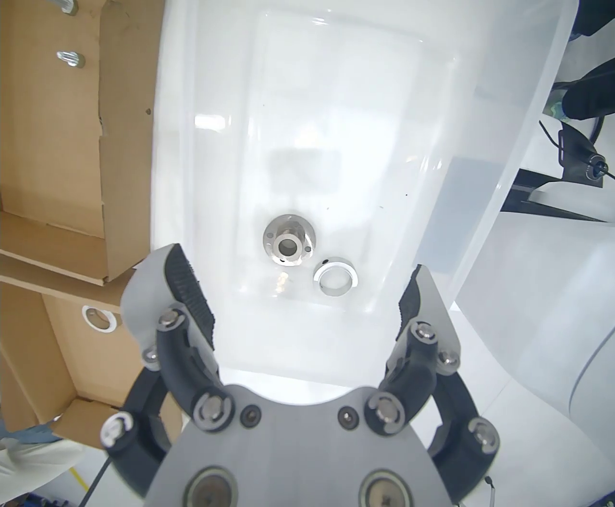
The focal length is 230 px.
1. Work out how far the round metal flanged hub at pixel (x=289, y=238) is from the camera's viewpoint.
Around 22.3 cm.
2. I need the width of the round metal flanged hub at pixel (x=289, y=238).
roughly 5.5 cm
